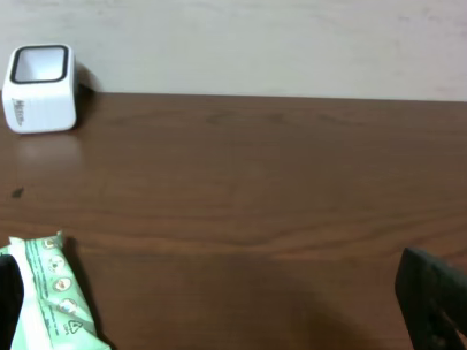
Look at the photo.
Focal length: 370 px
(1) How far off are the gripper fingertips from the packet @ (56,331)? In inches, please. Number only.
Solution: 7.2
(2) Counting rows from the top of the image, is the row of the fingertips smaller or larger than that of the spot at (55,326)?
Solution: smaller
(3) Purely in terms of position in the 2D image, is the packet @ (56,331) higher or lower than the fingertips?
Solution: lower
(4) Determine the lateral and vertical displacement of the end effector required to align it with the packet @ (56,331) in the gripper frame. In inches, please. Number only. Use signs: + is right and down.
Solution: (-3.6, 5.1)
